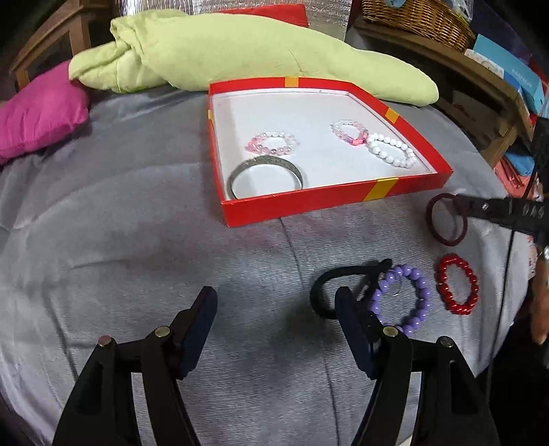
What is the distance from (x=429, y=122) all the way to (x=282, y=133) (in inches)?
15.90

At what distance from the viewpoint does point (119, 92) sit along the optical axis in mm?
258

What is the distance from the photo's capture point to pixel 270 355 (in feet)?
0.373

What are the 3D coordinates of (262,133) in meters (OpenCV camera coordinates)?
(-0.013, -0.117, 0.222)

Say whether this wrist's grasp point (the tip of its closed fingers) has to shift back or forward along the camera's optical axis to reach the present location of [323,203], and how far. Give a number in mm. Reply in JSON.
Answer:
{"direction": "forward", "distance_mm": 35}

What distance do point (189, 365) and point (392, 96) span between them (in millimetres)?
555

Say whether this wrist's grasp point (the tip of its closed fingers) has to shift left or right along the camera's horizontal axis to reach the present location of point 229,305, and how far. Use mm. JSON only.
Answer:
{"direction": "left", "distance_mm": 29}

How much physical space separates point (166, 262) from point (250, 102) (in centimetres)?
25.8

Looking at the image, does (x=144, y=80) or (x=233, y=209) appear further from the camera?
(x=144, y=80)

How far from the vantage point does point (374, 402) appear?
4.2cm

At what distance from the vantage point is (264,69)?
28.8 cm

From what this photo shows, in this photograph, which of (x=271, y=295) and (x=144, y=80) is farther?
(x=144, y=80)

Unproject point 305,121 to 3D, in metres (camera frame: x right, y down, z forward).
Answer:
(0.041, -0.148, 0.243)

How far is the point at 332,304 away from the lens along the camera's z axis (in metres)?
0.132

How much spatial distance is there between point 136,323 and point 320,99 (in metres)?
0.376

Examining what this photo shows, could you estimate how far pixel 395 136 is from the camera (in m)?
0.252

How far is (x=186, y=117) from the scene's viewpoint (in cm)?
26.4

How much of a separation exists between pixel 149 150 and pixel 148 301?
19.4cm

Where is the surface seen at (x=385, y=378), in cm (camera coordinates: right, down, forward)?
(3.6, 4.7, 5.0)

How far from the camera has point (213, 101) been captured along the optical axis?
274 millimetres

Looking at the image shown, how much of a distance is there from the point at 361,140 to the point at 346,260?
159 millimetres

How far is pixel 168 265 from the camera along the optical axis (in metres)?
0.139

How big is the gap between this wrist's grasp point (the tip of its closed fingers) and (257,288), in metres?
0.011

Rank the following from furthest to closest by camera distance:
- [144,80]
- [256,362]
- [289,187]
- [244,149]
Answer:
[144,80]
[244,149]
[289,187]
[256,362]

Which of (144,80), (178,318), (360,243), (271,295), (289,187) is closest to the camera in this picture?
(178,318)

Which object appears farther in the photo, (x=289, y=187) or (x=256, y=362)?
(x=289, y=187)

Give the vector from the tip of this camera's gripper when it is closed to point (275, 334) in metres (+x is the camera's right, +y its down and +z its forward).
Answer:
(0.001, 0.027, -0.010)
